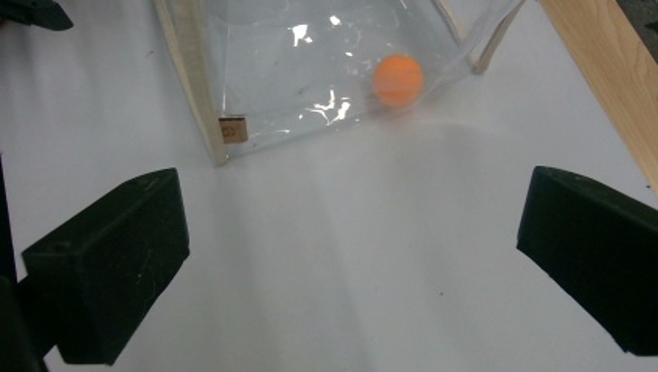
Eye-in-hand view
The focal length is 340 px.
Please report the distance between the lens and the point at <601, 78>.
32.5 cm
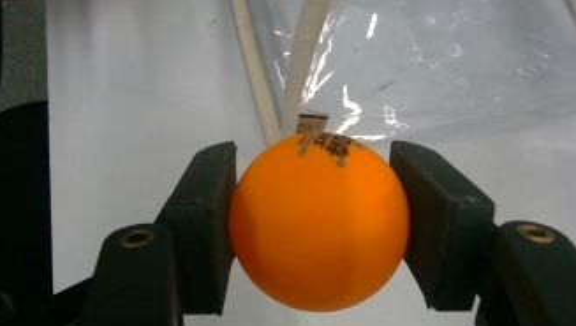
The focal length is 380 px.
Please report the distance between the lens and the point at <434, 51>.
28.2 cm
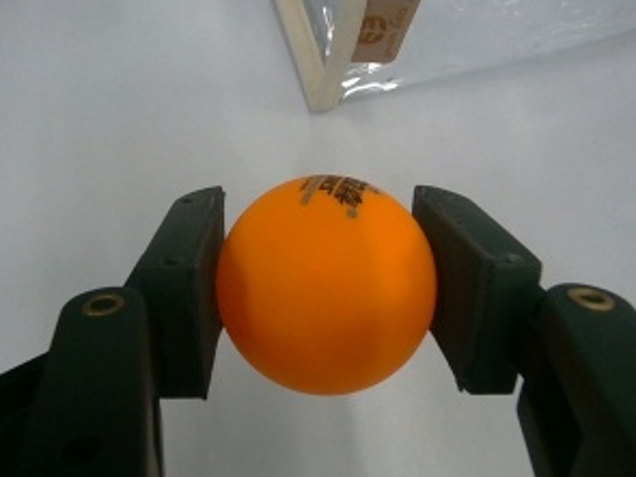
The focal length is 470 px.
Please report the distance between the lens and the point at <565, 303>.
7.3 cm
